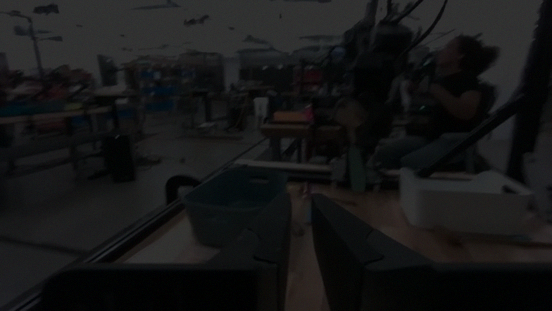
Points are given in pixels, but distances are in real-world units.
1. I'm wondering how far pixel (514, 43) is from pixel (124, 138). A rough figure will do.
16 feet
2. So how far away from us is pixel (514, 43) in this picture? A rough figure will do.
11 feet
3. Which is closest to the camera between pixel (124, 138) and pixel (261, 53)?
pixel (124, 138)
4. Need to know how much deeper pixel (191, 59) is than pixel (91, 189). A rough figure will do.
7 feet
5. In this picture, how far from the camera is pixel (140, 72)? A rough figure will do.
17 feet
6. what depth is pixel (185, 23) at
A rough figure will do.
16 feet
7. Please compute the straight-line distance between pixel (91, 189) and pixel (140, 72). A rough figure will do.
9 feet
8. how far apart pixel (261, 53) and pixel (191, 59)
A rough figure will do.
4 feet
